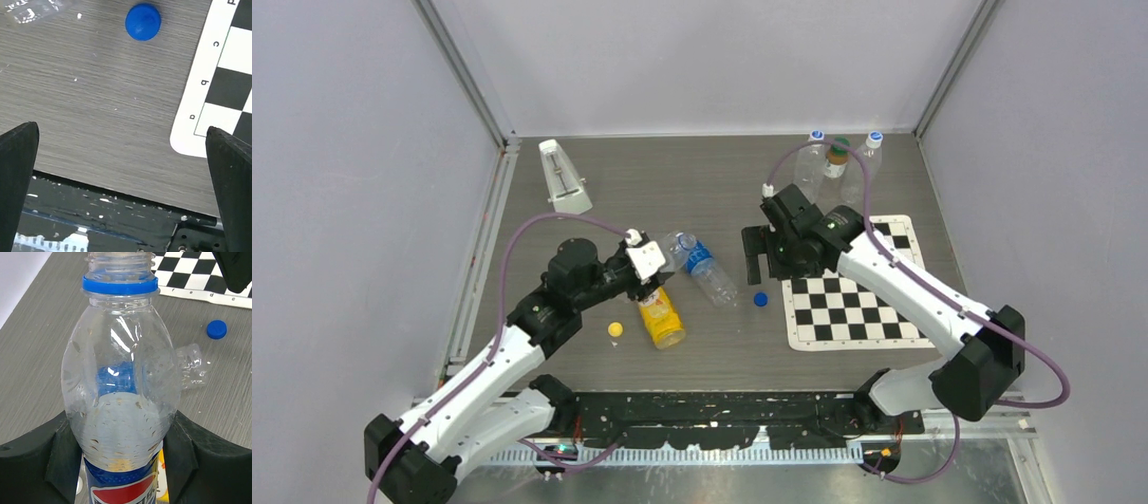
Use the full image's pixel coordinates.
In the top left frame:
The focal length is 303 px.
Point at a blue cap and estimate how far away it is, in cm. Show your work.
Pixel: (143, 22)
Edge pixels: (143, 1), (143, 40)
Size in pixels = 40 - 1 = 39 px
Physical size: about 3.2 cm
Depth = focal length * physical size / size in pixels = 303 * 3.2 / 39 = 24.9 cm
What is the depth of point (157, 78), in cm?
28.5
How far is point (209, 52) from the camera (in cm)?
26.6
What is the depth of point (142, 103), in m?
0.299
